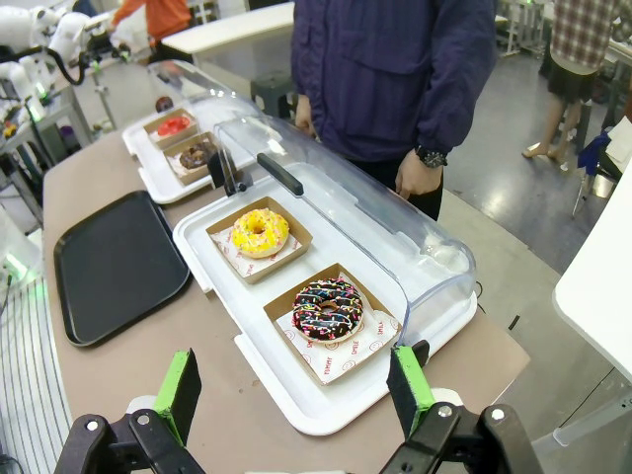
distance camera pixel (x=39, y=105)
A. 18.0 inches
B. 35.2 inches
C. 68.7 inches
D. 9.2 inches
C. 68.7 inches
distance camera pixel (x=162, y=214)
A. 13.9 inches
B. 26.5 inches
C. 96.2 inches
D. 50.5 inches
B. 26.5 inches
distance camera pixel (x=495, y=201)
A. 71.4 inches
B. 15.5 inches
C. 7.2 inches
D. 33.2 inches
A. 71.4 inches
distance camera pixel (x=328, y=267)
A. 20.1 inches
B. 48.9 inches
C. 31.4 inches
A. 20.1 inches
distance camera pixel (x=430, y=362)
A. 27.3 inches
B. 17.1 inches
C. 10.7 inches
B. 17.1 inches
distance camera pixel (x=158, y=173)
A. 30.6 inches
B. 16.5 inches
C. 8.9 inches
A. 30.6 inches
